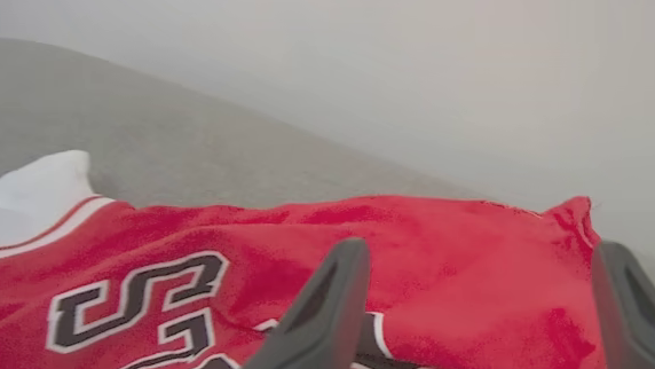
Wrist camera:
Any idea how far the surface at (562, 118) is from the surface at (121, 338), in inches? 14.0 inches.
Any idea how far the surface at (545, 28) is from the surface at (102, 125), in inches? 13.1 inches.
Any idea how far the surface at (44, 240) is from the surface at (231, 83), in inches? 15.4 inches.
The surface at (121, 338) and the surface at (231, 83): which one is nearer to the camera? The surface at (121, 338).
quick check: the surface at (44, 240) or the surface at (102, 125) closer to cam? The surface at (44, 240).
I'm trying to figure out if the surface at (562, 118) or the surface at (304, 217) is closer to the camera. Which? The surface at (304, 217).
